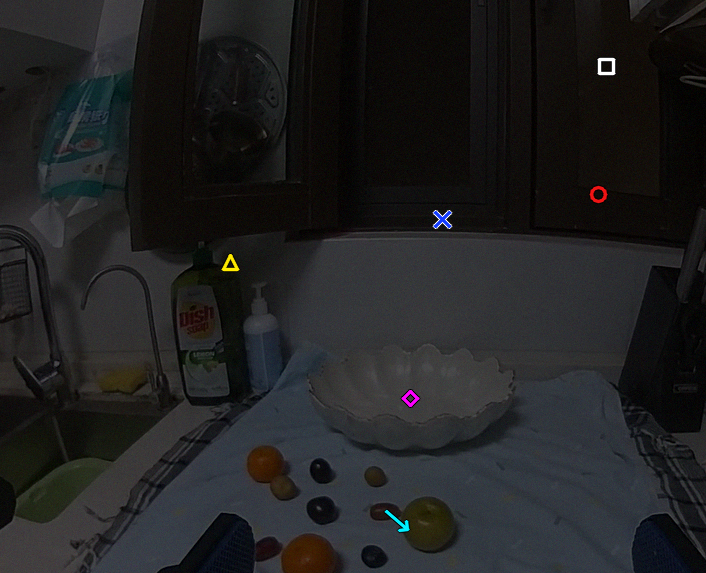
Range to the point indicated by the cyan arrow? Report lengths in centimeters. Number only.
35.7
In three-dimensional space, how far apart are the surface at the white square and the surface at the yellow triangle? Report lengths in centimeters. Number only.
76.3
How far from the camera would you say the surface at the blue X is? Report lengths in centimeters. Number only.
86.1
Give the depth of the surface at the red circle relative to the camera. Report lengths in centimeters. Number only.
73.1
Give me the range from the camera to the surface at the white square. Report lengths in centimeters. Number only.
69.7
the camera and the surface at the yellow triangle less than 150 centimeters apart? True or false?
True
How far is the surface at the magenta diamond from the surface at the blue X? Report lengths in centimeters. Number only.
35.6
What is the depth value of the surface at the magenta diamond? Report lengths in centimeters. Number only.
68.6
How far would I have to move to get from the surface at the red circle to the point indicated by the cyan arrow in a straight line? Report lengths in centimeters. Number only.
66.1
